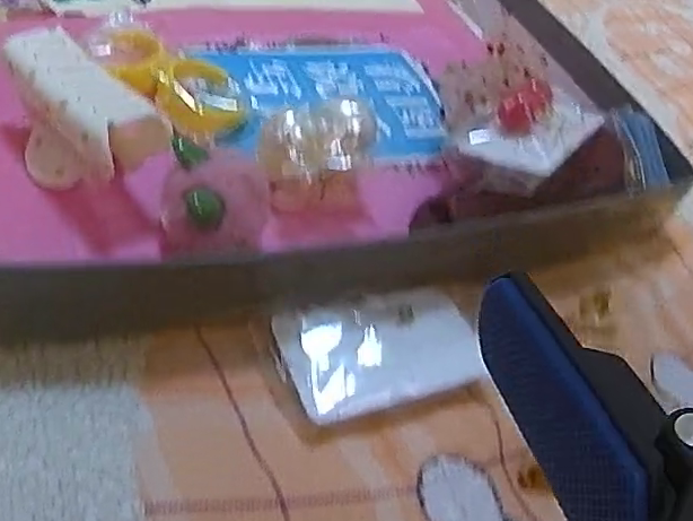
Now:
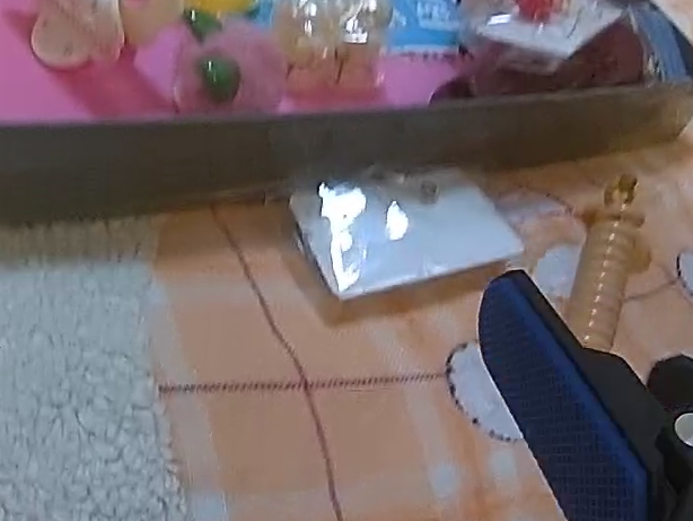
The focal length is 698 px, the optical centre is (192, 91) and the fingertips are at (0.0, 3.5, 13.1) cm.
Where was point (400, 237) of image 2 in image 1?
[375, 363]
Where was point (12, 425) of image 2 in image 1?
out of view
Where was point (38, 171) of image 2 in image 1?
[32, 300]
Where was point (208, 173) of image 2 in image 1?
[193, 299]
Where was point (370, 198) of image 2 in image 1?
[348, 327]
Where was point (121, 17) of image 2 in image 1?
[110, 149]
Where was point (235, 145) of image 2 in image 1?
[219, 278]
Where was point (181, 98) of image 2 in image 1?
[168, 225]
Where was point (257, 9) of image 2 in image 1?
[245, 125]
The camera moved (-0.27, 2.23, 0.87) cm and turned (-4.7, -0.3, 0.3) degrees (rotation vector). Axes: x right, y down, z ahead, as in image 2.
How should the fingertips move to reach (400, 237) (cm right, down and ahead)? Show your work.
Match in image 1: (375, 363)
Lens distortion: too large to triangulate
Estimated depth ≈ 18.8 cm
Right of the camera ≈ 5.9 cm
Down from the camera ≈ 4.1 cm
Offset = (right, down, depth) − fingertips = (5.9, 4.1, 18.8) − (0.0, 3.5, 13.1) = (5.9, 0.6, 5.7) cm
Would the fingertips close on that exact spot? no
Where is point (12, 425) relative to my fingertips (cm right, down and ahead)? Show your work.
Match in image 1: out of view, so can't triangulate
Estimated depth ≈ 13.8 cm
Right of the camera ≈ -4.0 cm
Down from the camera ≈ 7.4 cm
Offset = (right, down, depth) − fingertips = (-4.0, 7.4, 13.8) − (0.0, 3.5, 13.1) = (-4.0, 3.9, 0.7) cm
Would the fingertips close on that exact spot? no
